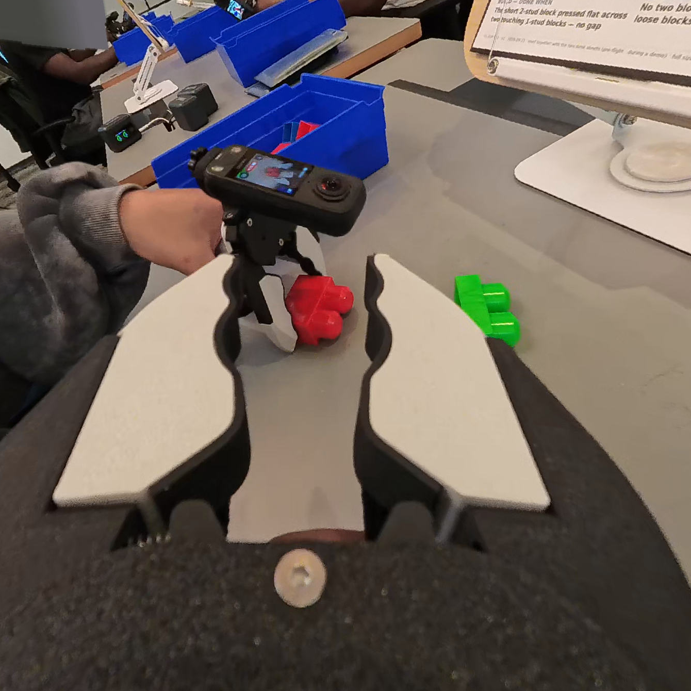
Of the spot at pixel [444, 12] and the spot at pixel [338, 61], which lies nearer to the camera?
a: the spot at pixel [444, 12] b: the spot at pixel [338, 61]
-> b
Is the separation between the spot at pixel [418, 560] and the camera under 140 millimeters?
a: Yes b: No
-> a
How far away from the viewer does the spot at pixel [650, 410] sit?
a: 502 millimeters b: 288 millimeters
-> b
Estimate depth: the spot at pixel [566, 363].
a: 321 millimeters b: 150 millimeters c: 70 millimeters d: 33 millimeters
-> a
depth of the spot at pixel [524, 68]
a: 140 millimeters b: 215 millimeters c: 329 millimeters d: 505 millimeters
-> c
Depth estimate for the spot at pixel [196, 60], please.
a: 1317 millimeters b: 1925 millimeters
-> a
